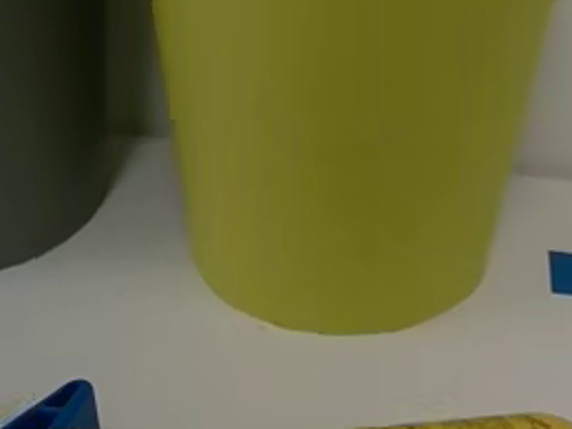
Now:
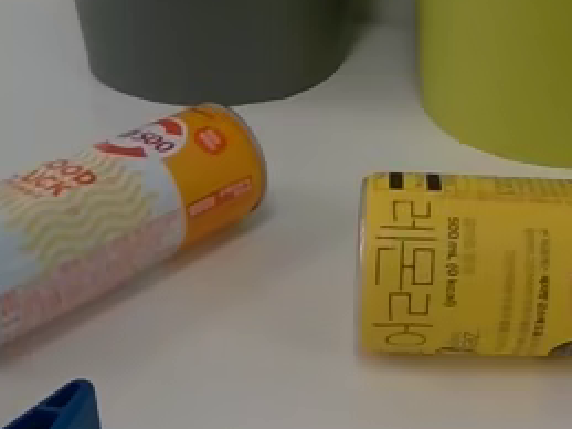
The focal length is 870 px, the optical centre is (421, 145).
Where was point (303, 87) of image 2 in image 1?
[53, 242]
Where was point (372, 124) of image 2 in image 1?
[131, 290]
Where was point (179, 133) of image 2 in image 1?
out of view
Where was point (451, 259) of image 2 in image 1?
out of view
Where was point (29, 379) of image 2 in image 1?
out of view
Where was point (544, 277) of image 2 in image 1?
out of view
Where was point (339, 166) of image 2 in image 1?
[82, 363]
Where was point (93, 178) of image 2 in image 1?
out of view
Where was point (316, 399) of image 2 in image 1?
out of view
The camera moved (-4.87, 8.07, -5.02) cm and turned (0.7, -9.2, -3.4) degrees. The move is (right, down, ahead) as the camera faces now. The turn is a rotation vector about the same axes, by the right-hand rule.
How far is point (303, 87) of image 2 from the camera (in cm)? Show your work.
Match in image 1: (53, 242)
Lens distortion: small
Corrected for the turn = (53, 242) rotated by (-0.7, 9.2, 3.4) degrees = (203, 231)
Disparity in y = 231 − 87 = 144 px
Pixels from centre = 231 − 145 = 86 px
Depth = (focal length × move down − pixels from centre × move ahead) / disparity = (870 × 8.07 − 86 × (-5.02)) / 144 = (7020.9 − (-431.72)) / 144 = 7452.62 / 144 = 51.8 cm
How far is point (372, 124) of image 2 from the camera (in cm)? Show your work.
Match in image 1: (131, 290)
Lens distortion: small
Corrected for the turn = (131, 290) rotated by (-0.7, 9.2, 3.4) degrees = (271, 282)
Disparity in y = 282 − 124 = 158 px
Pixels from centre = 282 − 145 = 137 px
Depth = (focal length × move down − pixels from centre × move ahead) / disparity = (870 × 8.07 − 137 × (-5.02)) / 158 = (7020.9 − (-687.74)) / 158 = 7708.64 / 158 = 48.8 cm
